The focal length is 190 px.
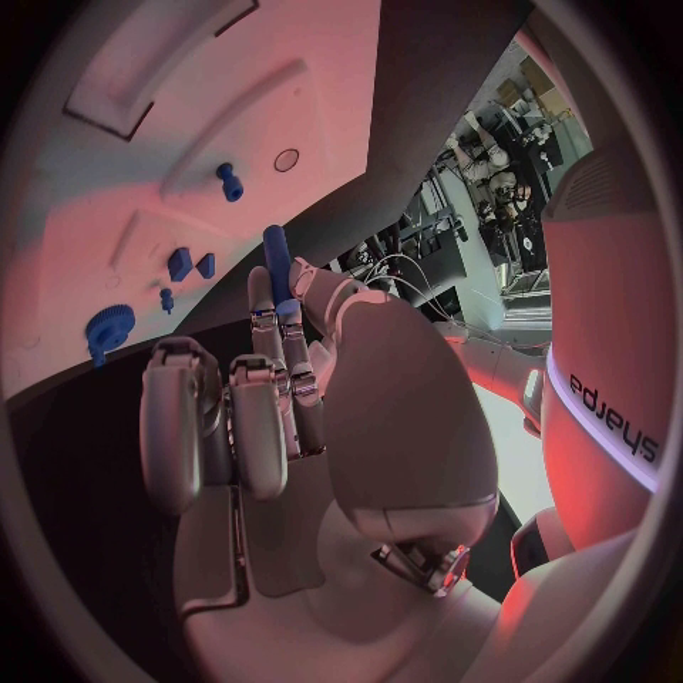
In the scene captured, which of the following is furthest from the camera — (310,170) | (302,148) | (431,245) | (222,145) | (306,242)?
(431,245)

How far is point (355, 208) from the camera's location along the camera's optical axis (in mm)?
320

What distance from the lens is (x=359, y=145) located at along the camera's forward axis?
0.16 meters

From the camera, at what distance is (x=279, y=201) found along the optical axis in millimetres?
173

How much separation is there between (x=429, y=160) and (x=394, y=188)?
82 mm

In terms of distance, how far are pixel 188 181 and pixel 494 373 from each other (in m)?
0.53

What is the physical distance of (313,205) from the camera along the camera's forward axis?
0.23 meters

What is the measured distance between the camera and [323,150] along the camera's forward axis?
0.14m

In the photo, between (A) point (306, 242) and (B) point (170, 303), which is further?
(A) point (306, 242)

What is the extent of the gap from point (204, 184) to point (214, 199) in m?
0.02

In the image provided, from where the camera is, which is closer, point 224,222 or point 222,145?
point 222,145

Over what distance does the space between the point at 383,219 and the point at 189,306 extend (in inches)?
19.40

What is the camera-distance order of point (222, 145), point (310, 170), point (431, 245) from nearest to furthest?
point (222, 145) → point (310, 170) → point (431, 245)

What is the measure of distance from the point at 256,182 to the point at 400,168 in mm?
238

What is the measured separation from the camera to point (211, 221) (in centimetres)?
13.2

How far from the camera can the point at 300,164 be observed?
13.8 cm

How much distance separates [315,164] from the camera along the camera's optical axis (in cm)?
15.0

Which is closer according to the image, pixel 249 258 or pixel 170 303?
pixel 170 303

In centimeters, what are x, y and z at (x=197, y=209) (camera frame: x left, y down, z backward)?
(10.5, -8.0, -11.0)

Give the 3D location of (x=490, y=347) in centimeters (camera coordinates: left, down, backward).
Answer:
(-35.6, 1.2, -35.6)

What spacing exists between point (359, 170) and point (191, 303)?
288 millimetres

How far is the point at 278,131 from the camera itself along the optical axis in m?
0.09

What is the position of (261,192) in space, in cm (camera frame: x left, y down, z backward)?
(6.6, -10.5, -14.3)
